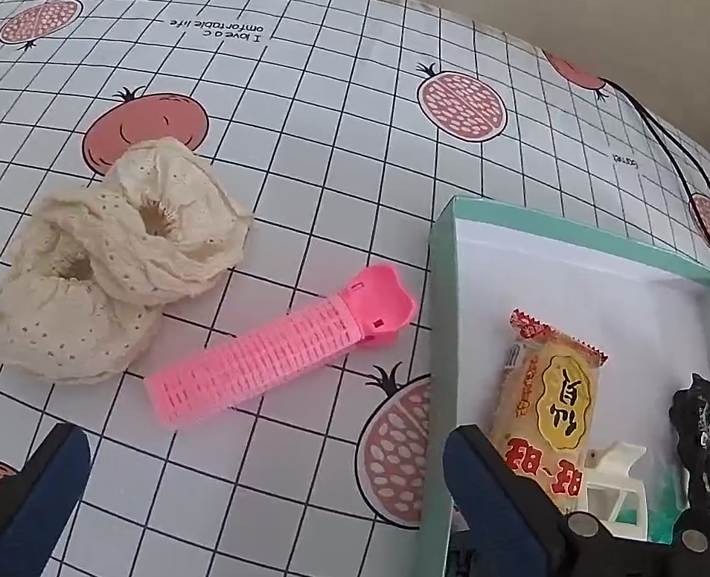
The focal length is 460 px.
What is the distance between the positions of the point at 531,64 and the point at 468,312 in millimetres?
246

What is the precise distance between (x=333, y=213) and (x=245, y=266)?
0.174 ft

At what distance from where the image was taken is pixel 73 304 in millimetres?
146

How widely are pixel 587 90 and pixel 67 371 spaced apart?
421 mm

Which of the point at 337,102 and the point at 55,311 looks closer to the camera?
the point at 55,311

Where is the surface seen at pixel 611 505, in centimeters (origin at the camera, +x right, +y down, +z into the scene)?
(12.5, 9.6, 17.3)

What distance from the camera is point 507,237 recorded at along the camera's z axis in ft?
0.753

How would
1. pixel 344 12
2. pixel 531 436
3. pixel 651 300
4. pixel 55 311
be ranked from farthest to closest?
pixel 344 12
pixel 651 300
pixel 531 436
pixel 55 311

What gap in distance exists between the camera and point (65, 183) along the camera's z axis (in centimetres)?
20.1

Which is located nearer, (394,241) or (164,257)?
(164,257)

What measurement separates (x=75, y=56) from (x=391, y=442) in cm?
30.6

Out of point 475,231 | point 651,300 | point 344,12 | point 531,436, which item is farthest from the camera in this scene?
point 344,12

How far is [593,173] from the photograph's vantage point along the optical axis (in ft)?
0.957

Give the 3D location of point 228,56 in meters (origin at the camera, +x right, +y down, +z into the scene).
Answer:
(-0.075, -0.151, 0.261)

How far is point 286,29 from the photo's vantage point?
0.931 feet

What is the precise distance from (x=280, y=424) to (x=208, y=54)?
0.758ft

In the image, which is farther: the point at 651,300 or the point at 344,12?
the point at 344,12

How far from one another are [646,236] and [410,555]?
0.264 metres

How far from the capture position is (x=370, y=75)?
27.7 centimetres

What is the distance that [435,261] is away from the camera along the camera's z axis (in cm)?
21.7

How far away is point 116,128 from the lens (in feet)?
0.725

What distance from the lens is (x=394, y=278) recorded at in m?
0.182

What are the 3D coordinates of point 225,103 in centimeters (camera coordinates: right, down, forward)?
(-7.1, -10.8, 24.3)
